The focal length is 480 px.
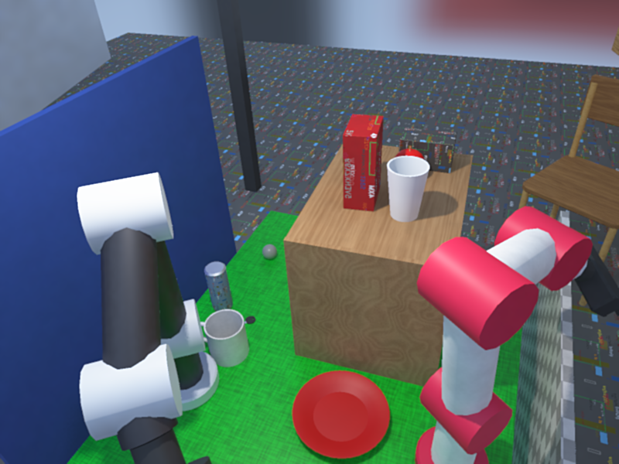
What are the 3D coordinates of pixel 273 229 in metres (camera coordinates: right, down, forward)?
(-0.114, -0.009, 1.536)

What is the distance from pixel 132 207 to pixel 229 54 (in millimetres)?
2072

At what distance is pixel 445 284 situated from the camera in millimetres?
589

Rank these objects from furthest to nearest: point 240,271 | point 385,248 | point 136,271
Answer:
point 240,271
point 385,248
point 136,271

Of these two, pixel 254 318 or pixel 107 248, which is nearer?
pixel 107 248

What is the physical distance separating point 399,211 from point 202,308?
0.613 meters

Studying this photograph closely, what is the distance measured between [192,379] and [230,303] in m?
0.268

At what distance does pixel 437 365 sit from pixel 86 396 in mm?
664

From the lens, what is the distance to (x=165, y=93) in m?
1.278

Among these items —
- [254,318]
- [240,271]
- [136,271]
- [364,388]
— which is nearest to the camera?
[136,271]

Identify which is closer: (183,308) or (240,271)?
(183,308)

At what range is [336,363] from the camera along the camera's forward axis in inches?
43.48

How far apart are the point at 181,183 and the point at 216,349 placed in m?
0.551

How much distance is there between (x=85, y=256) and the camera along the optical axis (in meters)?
1.125

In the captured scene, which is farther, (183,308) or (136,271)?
(183,308)

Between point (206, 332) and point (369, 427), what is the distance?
401 mm

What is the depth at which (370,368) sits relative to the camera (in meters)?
1.074

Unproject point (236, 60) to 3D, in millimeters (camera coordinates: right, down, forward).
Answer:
(-389, -912, 2573)

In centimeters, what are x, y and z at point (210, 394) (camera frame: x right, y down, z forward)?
(-21.5, 35.0, 104.3)

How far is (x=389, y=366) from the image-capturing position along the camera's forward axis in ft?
3.442

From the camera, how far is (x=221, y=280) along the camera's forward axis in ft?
3.911

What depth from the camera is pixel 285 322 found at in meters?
1.219

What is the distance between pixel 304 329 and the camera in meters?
1.069
